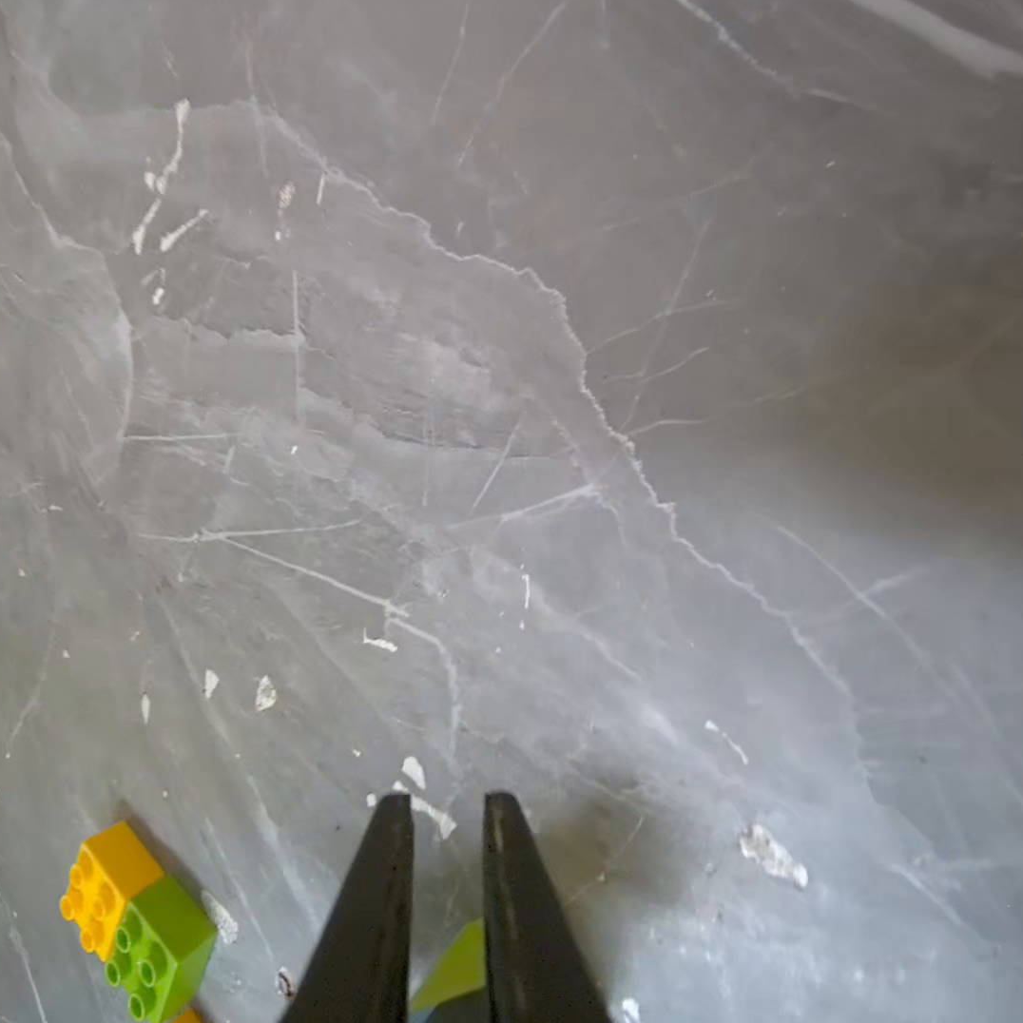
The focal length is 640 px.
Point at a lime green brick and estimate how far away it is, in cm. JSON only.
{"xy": [168, 933], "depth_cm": 24.6}
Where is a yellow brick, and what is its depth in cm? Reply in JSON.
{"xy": [118, 870], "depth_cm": 26.2}
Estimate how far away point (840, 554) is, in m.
0.151
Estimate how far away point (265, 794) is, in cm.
24.2
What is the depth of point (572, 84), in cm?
18.4
